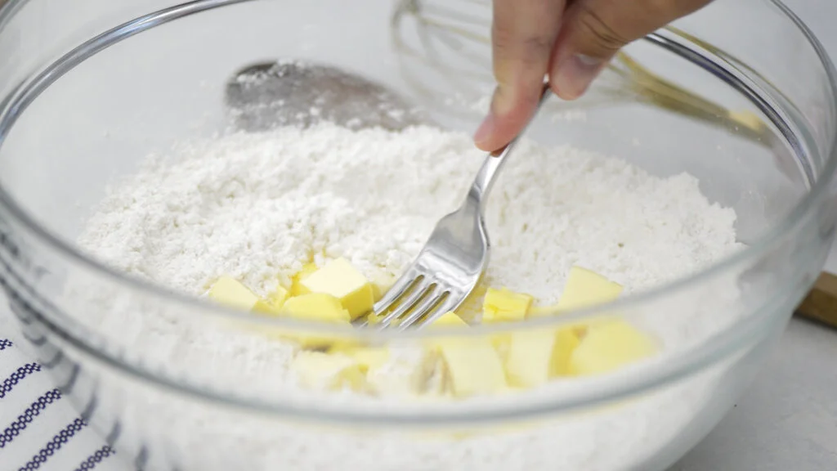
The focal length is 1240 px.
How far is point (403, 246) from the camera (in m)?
0.478
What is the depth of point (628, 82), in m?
0.517
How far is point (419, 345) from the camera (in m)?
0.332
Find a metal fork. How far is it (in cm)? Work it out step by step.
Location: (447, 256)
Edge pixels: (402, 328), (549, 90)
Apparent size = √((549 − 402)² + (328 − 90)²) = 280 px
Physical size ≈ 10.5 cm
Distance from the camera = focal length × physical size ÷ apparent size = 1240 × 10.5 ÷ 280 = 46.5 cm
